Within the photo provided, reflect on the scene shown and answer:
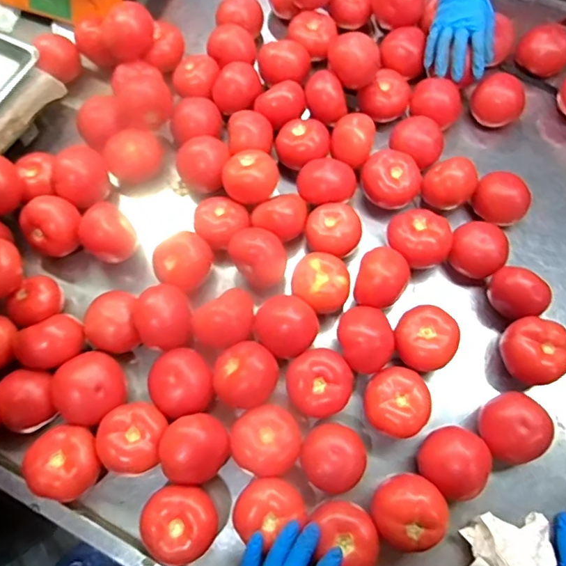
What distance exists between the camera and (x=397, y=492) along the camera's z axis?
539mm

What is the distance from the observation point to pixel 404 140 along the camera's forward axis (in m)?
0.72

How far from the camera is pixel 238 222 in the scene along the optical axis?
2.224 ft

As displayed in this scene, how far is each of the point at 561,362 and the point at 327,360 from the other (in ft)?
0.90

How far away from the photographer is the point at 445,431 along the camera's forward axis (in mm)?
582

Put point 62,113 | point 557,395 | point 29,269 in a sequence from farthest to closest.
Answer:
point 62,113, point 29,269, point 557,395

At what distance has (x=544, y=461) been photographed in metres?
0.60

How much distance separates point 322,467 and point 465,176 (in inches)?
16.34

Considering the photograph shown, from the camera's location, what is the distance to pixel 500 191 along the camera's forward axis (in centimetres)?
68.2

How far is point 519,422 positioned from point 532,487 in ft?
0.29

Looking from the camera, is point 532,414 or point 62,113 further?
point 62,113

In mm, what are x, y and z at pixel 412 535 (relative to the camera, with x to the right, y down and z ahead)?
(133, 259, 520)

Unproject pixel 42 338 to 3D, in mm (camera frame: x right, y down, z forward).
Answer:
(-288, 67, 604)

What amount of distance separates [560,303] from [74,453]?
2.089 ft

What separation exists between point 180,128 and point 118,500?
49.9cm

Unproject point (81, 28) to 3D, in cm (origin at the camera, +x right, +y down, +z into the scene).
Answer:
(-31.1, -39.3, 77.7)

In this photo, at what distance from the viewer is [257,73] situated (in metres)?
0.76

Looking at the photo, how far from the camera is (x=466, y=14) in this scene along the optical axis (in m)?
0.72

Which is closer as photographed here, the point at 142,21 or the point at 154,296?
the point at 154,296

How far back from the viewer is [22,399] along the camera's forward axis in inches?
22.89

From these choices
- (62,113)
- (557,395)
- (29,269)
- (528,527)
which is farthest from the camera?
(62,113)

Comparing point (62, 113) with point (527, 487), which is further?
point (62, 113)

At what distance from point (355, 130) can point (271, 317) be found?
0.955 feet
